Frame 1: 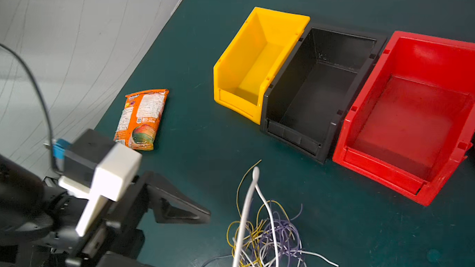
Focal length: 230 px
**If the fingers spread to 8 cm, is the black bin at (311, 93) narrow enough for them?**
No.

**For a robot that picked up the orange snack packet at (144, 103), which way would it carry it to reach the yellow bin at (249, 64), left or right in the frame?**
Right.

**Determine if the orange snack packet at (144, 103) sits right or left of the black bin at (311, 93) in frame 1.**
Left.

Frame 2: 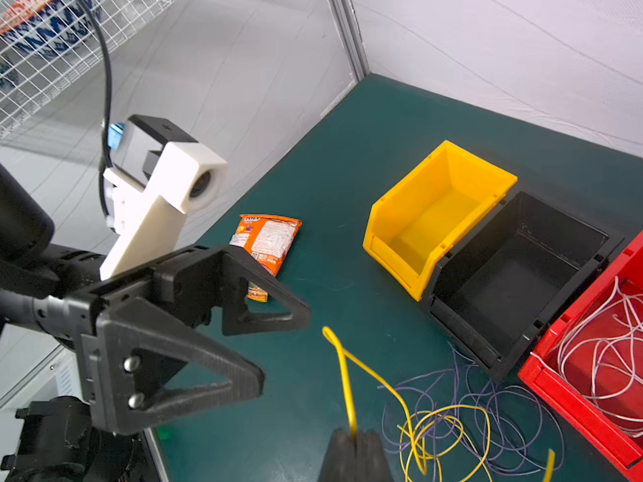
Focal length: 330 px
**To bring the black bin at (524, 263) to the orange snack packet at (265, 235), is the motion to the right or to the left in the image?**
Left.

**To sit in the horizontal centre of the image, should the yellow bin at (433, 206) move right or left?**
Left.

